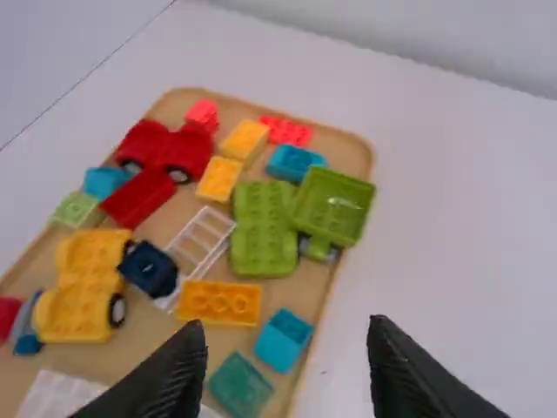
how far to strafe and how far to raise or lower to aim at the tan rectangular tray at (105, 363)
Answer: 14.3 cm left, 15.1 cm down.
how far sideways is the pale green block at (76, 211) from the tool tip
Answer: 19.8 cm left.
How far away is the red block at (130, 205) from the hand's fingertips?
Answer: 26.6 cm.
